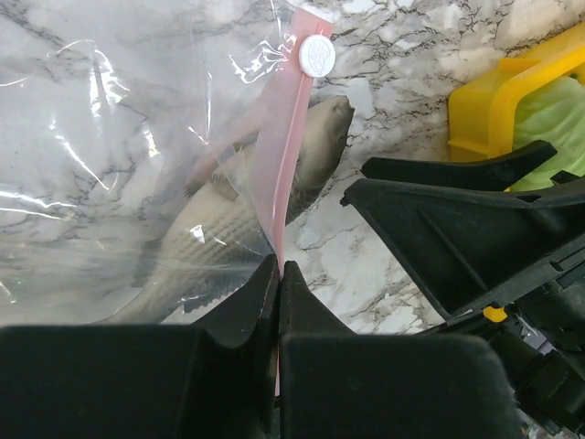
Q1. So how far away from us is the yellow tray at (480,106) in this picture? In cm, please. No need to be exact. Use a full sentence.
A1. Looking through the camera, the yellow tray at (480,106) is about 26 centimeters away.

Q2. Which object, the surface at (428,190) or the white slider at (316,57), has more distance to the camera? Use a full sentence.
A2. Of the two, the surface at (428,190) and the white slider at (316,57), the farther is the white slider at (316,57).

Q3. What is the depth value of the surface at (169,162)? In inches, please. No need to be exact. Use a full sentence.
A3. The estimated depth of the surface at (169,162) from the camera is 8 inches.

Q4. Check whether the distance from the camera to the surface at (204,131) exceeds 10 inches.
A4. no

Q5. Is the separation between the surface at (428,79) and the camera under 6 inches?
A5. no

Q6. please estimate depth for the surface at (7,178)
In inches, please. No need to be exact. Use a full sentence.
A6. Measured from the camera, the surface at (7,178) is 7 inches away.

